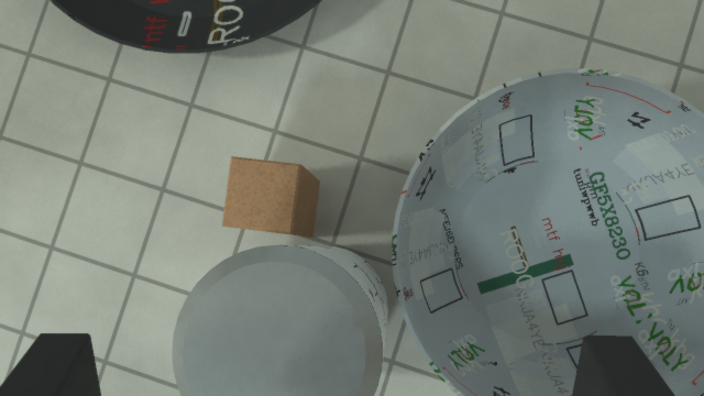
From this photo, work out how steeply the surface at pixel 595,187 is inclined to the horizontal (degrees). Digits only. 0
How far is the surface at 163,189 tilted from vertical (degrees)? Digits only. 90
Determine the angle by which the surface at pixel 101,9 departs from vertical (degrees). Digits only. 48
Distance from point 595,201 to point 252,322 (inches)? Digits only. 7.0
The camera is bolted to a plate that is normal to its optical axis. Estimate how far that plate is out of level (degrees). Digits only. 5
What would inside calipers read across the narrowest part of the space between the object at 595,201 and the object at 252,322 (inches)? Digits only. 0.2
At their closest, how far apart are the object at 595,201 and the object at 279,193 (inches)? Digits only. 1.4
